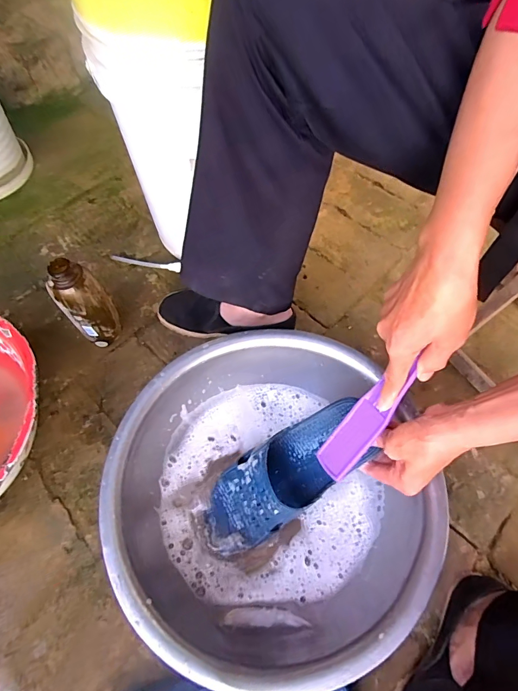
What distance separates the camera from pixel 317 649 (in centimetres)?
37.6

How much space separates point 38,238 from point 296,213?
561mm

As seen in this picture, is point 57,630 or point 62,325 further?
point 62,325

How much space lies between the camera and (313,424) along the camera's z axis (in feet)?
1.605

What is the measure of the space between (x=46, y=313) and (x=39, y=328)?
0.031 m

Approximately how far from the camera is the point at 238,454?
0.537 metres

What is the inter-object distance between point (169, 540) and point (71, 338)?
37.0cm

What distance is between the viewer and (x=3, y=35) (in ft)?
2.984

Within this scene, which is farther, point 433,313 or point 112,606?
point 112,606

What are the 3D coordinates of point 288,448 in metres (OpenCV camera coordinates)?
(0.038, 0.134, 0.501)

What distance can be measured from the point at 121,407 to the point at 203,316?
191 millimetres

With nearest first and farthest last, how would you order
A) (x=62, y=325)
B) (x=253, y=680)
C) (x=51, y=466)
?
(x=253, y=680), (x=51, y=466), (x=62, y=325)

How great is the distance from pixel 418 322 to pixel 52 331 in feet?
1.933

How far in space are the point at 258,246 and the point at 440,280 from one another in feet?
0.790

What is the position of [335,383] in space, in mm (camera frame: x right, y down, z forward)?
(109, 54, 547)

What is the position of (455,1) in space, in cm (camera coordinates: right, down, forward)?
(15.4, -26.9, 30.1)

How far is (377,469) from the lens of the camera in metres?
0.440

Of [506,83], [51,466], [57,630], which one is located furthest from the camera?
[51,466]

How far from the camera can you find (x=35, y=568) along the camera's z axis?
48.4 cm

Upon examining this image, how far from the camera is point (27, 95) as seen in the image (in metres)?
0.912

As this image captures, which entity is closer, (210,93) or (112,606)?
(210,93)

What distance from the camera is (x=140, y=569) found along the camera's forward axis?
19.79 inches

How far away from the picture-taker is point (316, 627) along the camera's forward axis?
0.416 m
